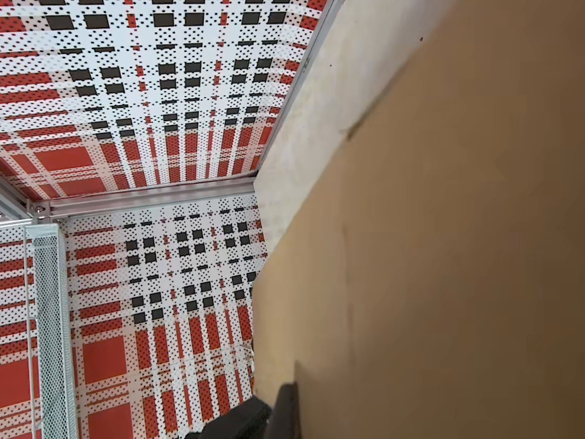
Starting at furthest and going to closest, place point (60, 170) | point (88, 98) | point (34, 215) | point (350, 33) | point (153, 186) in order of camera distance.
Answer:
1. point (153, 186)
2. point (34, 215)
3. point (60, 170)
4. point (88, 98)
5. point (350, 33)

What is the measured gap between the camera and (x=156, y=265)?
2.503 feet

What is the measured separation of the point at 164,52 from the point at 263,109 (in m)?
0.212

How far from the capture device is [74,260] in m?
0.720

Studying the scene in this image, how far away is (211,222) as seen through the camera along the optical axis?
81.8 cm

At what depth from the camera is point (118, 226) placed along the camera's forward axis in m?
0.760

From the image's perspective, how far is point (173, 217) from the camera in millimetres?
797

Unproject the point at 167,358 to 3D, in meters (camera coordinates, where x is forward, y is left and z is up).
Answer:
(0.725, 0.248, -0.256)

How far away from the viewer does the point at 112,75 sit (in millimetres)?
449

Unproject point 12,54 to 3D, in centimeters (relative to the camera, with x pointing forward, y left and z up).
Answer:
(37.8, 30.0, 16.6)

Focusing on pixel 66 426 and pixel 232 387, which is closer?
pixel 66 426

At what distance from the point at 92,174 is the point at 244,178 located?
12.45 inches

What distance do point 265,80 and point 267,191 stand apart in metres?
0.210

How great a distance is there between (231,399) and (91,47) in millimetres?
630

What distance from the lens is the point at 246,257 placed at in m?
0.820

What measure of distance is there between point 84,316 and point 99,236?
0.491 feet

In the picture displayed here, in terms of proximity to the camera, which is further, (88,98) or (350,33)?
(88,98)

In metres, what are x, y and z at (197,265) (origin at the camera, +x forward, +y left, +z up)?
(0.787, 0.207, -0.091)

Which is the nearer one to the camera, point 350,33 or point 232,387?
point 350,33

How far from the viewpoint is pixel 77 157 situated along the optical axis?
1.960 feet

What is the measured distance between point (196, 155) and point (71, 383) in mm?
434

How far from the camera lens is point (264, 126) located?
0.670m

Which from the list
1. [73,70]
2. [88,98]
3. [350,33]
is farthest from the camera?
[88,98]
